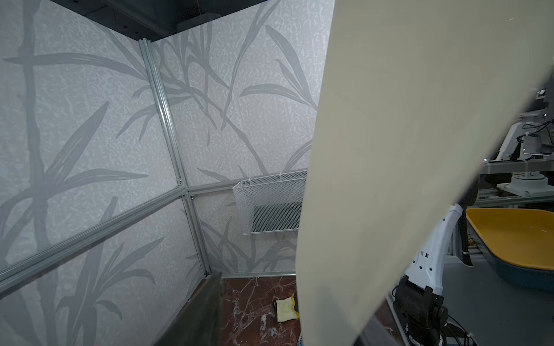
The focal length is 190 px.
Of the spot at pixel (82,58) and the spot at pixel (142,125), the one in front from the camera's view is the spot at pixel (82,58).
Measured from the camera, the closer of the spot at pixel (99,58) and the spot at pixel (489,236) is the spot at pixel (99,58).
The spot at pixel (154,90) lies at roughly 77.9 centimetres from the camera.
